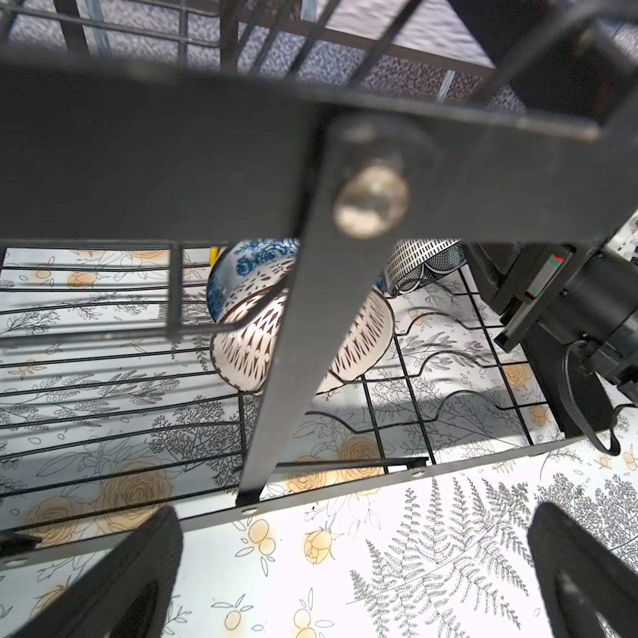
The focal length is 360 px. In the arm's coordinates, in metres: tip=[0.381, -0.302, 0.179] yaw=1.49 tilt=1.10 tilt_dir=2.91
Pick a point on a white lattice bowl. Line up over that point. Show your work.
White lattice bowl: at (242, 351)
Spot straight below the gripper: (281, 556)
Offset right in the image ≈ -0.042 m
Offset up in the image ≈ 0.102 m
Image right, in the arm's axes = (cos(yaw), sin(yaw)) = (cos(1.49), sin(1.49)) = (0.081, 0.997)
Image up, in the arm's axes = (-sin(yaw), cos(yaw)) = (-0.997, 0.081)
Move = offset right × image right + offset up × image up = -0.042 × (0.081, 0.997) + 0.102 × (-0.997, 0.081) = (-0.105, -0.034) m
Target = tip + move = (0.381, -0.302) + (-0.105, -0.034) = (0.276, -0.336) m
Length of the move = √((-0.105)² + (-0.034)²) = 0.110 m
Lined up to begin with (within 0.02 m)? 0.110 ≥ 0.02, so no
